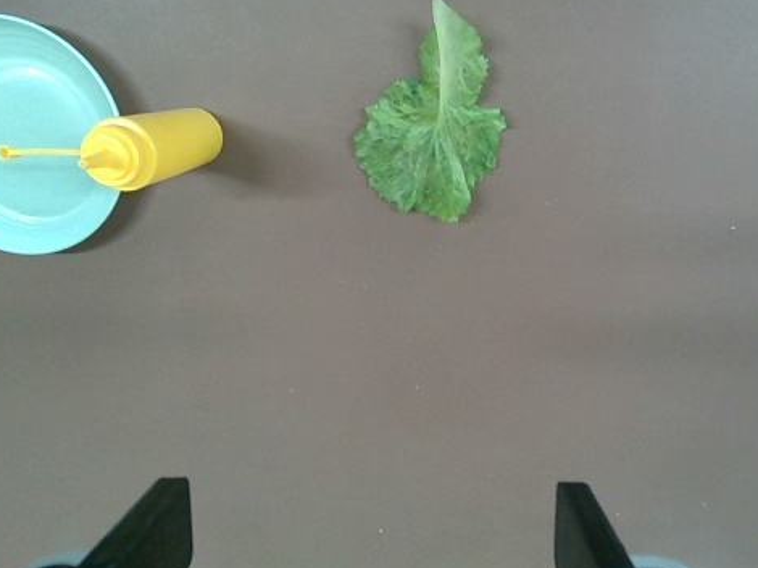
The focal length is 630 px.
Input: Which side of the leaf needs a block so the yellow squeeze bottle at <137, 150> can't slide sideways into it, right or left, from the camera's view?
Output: left
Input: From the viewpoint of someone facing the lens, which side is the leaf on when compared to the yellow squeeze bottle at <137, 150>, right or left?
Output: left
